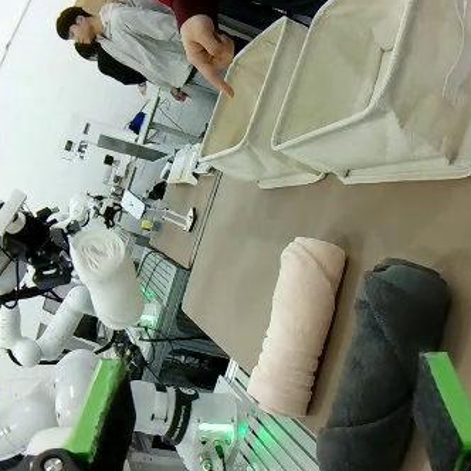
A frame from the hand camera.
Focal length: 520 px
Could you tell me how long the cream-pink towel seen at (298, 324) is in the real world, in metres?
0.214

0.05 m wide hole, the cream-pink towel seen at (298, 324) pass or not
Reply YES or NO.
NO

